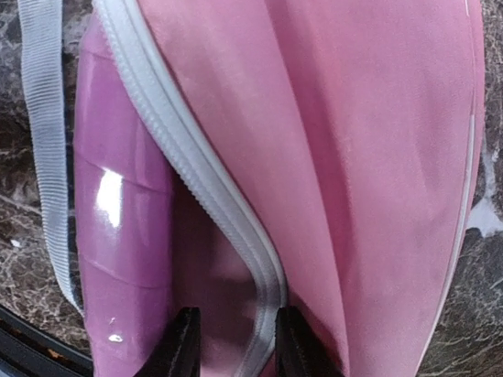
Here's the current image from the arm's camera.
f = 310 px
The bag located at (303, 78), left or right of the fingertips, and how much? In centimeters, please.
1.7 to the right
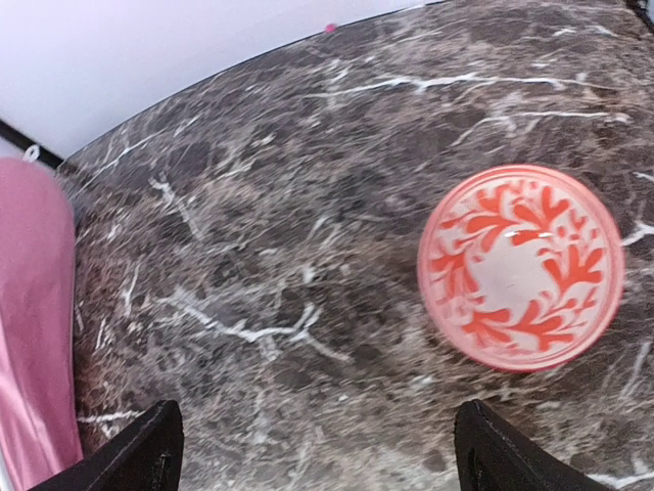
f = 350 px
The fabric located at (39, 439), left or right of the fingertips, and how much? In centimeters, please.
30.6 to the left
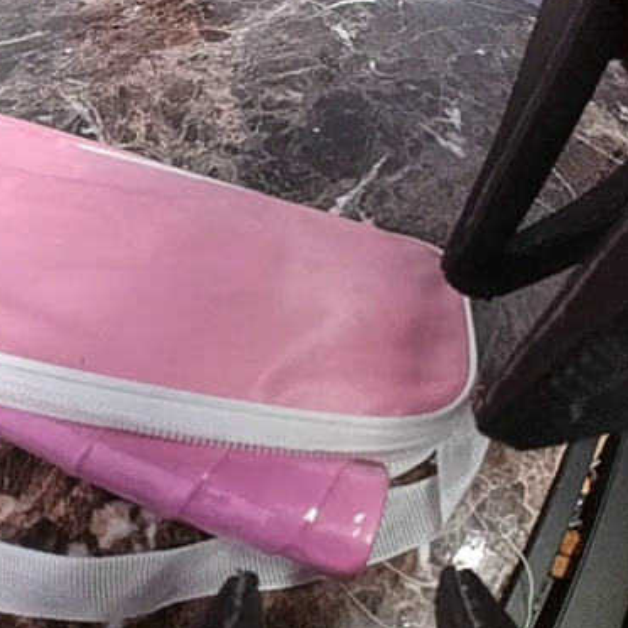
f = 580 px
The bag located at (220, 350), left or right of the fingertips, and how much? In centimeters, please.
3.1 to the left
